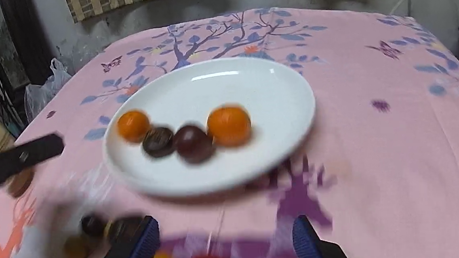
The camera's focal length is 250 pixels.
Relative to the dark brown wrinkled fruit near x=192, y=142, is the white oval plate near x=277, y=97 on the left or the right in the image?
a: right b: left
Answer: a
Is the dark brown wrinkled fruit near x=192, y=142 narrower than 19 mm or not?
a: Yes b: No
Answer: b
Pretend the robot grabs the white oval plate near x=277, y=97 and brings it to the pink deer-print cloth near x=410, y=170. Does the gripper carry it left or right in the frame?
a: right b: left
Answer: a
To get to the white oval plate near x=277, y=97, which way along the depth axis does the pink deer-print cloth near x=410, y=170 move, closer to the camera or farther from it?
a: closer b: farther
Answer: b
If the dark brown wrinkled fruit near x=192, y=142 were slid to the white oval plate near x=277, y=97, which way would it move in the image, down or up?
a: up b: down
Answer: a
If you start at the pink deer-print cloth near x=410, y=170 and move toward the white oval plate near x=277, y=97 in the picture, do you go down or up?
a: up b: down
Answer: a
